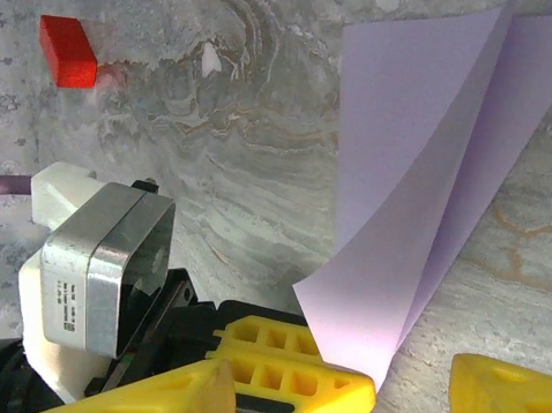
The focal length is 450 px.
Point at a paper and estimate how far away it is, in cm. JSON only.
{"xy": [447, 97], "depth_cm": 14.3}
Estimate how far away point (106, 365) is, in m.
0.17
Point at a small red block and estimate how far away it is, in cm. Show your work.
Position in the image: (65, 45)
Opposite edges: (53, 16), (82, 88)
Apparent size = sqrt((82 - 53)^2 + (88 - 16)^2) = 78 px
Real size: about 6.7 cm
Distance = focal length * real size / apparent size = 450 * 6.7 / 78 = 38.7 cm
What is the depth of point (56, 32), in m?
0.38
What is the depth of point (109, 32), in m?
0.35
